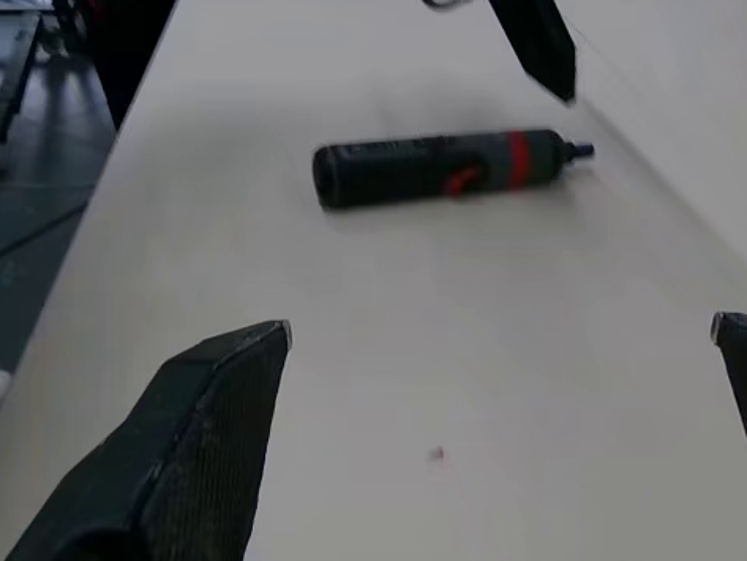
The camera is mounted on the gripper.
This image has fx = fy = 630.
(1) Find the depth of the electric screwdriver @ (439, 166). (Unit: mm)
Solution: I'd say 351 millimeters.
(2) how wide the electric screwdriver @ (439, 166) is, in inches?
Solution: Looks like 1.3 inches.
